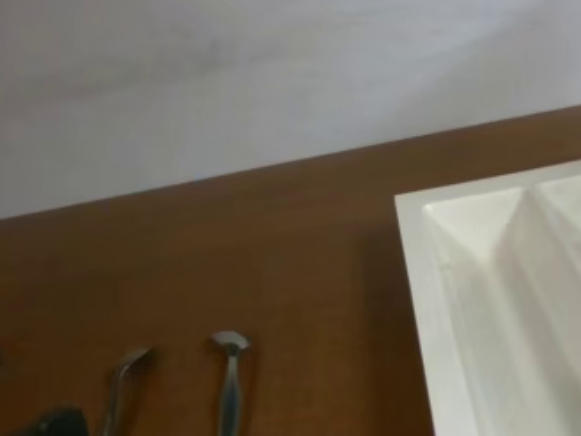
- distance from camera to the spoons located at (x=224, y=417)?
A. 33.9 centimetres
B. 64.6 centimetres
C. 123.1 centimetres
- A
- I want to know how far point (x=34, y=52) is from the camera.
A. 234.8 centimetres
B. 119.8 centimetres
C. 61.1 centimetres
- C
- hey which is further back, point (x=571, y=417) or point (x=225, y=52)
A. point (x=225, y=52)
B. point (x=571, y=417)
- A
- Point (x=526, y=73) from the spoons located at (x=224, y=417), distance?
A. 90.1 centimetres
B. 181.6 centimetres
C. 366.1 centimetres
D. 44.7 centimetres
- D
- how far away is point (x=526, y=73) from the camera in this shot
A. 56.6 centimetres
B. 99.3 centimetres
- A
- Between point (x=229, y=202) and point (x=390, y=325), which is at greater depth?
A. point (x=390, y=325)
B. point (x=229, y=202)
- B
- Check: point (x=248, y=105) nearer than 25 centimetres to camera?
A. Yes
B. No
- B
